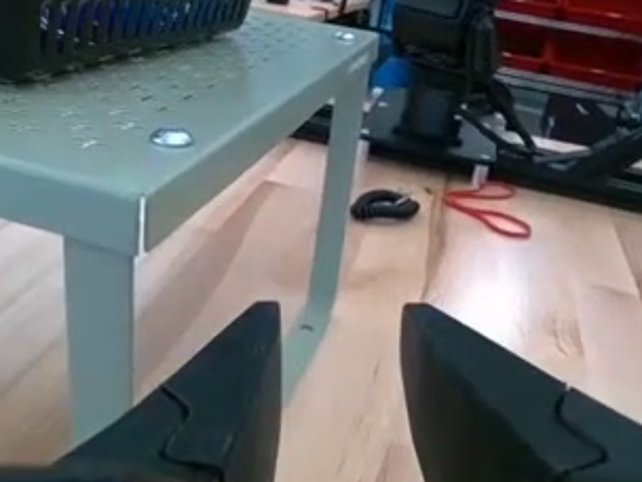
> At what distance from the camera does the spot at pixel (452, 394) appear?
By my estimate, the spot at pixel (452, 394) is 8.2 centimetres from the camera.
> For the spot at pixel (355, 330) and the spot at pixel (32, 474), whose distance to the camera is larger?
Given the spot at pixel (355, 330) and the spot at pixel (32, 474), the farther one from the lens is the spot at pixel (355, 330).
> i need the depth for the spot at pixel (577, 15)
The spot at pixel (577, 15) has a depth from the camera of 382.9 centimetres.
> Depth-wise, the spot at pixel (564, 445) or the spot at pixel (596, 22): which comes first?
Of the spot at pixel (564, 445) and the spot at pixel (596, 22), the camera is closer to the spot at pixel (564, 445).
